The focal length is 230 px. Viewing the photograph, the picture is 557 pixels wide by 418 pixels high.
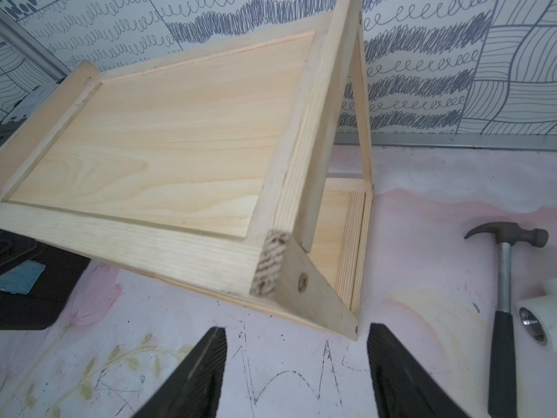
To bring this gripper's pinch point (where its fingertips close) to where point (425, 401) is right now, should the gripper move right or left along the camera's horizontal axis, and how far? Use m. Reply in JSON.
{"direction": "right", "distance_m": 0.030}

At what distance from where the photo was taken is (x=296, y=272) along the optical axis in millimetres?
81

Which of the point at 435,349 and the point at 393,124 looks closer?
the point at 435,349

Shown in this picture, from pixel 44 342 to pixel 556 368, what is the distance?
679mm

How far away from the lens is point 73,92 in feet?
0.875

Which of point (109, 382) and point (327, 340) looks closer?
point (327, 340)

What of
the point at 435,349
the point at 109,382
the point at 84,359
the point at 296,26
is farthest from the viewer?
the point at 84,359

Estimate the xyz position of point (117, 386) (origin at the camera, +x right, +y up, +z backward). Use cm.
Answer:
(-21.7, -22.5, -33.8)

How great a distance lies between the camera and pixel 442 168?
0.965 feet

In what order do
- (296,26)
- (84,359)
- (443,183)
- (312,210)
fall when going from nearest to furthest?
1. (312,210)
2. (296,26)
3. (443,183)
4. (84,359)

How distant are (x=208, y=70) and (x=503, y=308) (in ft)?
1.066

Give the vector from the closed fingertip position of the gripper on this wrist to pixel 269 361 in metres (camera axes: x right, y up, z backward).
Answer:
(-0.016, -0.116, -0.179)

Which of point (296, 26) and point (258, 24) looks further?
point (258, 24)

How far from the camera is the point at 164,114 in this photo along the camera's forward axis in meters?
0.184

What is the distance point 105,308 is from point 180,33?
1.408 ft

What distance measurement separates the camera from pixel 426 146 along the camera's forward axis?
1.080ft

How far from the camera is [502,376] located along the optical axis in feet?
0.610

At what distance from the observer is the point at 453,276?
0.239m

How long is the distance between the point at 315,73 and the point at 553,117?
35.0cm

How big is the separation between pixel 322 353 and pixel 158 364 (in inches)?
8.84

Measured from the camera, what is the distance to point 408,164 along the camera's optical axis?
31.5cm

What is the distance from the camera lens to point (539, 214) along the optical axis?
0.760 feet

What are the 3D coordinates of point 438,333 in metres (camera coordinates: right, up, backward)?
(0.160, -0.115, -0.224)

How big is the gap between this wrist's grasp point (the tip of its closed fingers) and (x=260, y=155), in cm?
8.1

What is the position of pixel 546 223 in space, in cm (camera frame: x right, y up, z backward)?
(28.2, -1.4, -22.6)

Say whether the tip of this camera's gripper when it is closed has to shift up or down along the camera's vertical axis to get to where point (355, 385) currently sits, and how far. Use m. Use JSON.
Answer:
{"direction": "down", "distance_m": 0.116}

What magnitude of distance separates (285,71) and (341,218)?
0.191 meters
